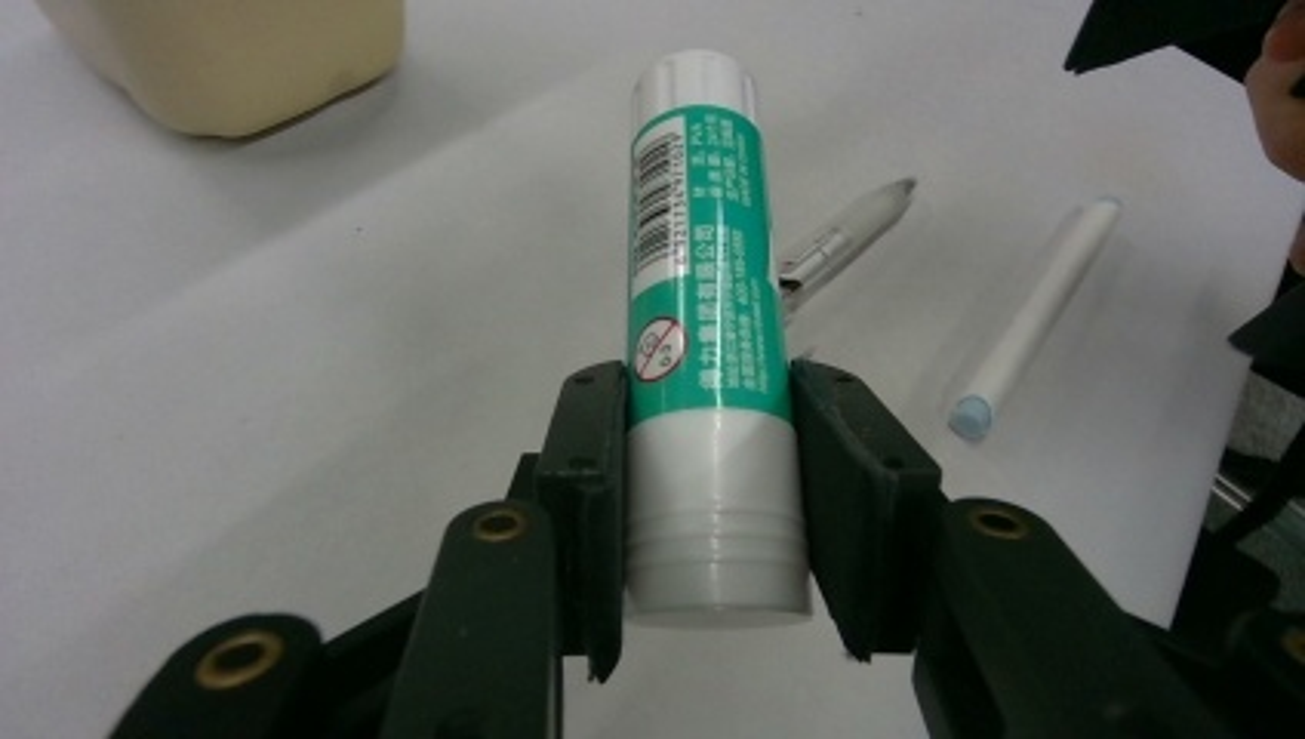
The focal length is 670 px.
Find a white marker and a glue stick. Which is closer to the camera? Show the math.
White marker: pixel (1084, 229), depth ~ 26.6 cm
Glue stick: pixel (712, 528), depth ~ 7.5 cm
Compare the depths: 7.5 < 26.6
Answer: glue stick
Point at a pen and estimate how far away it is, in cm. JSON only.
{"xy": [857, 223], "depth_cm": 23.9}
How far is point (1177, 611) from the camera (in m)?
0.21
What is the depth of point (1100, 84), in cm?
34.2
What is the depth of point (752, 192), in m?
0.10
